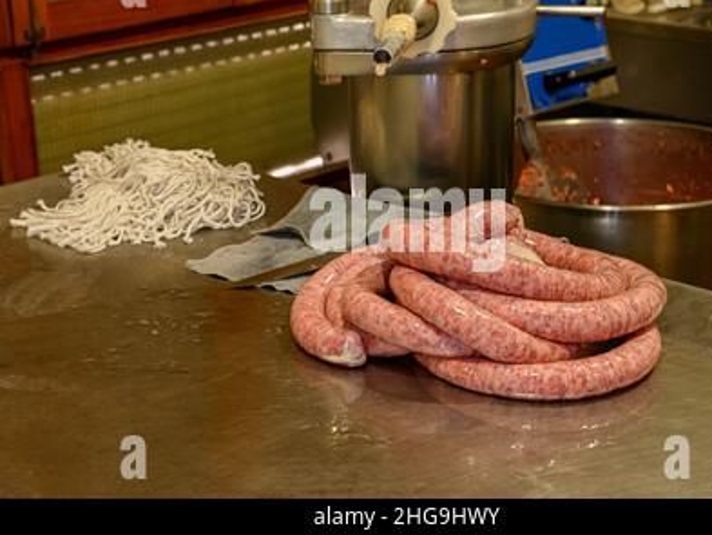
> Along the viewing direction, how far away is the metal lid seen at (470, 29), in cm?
232.1 cm
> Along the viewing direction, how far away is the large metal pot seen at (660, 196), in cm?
311.7 cm
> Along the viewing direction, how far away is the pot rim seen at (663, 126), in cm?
306.5 cm
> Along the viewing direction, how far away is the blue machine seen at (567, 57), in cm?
351.6 cm
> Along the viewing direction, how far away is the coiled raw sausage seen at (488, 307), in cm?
202.1 cm
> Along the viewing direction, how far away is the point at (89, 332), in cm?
215.2 cm
